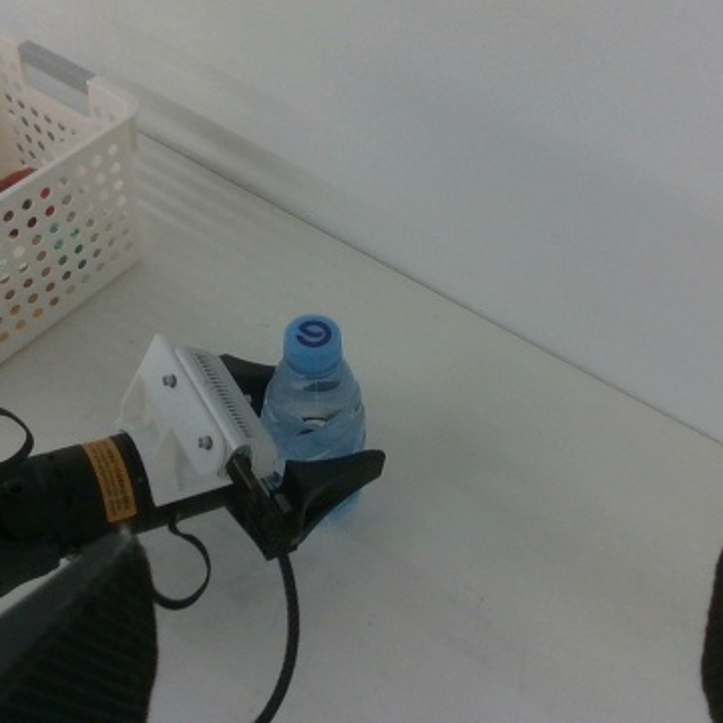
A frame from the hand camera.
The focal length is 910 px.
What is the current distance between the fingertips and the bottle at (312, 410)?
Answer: 40 cm
